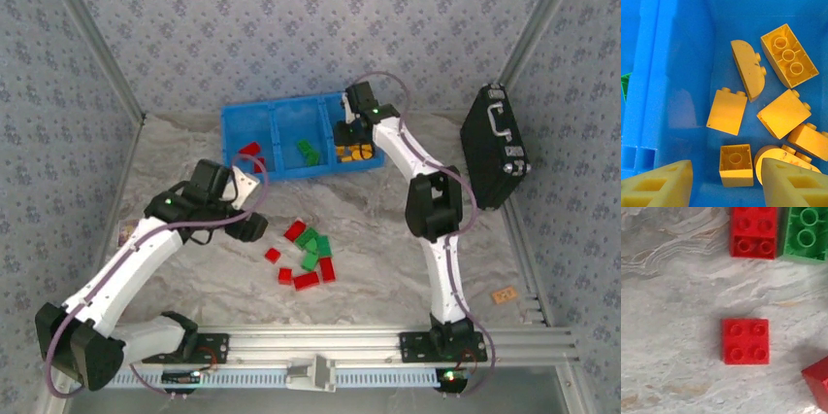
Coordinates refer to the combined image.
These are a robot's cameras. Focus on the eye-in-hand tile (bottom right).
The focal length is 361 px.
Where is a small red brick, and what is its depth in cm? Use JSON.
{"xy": [746, 342], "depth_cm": 25.1}
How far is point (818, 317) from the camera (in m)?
0.275
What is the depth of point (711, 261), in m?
0.275
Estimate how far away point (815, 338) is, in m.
0.273
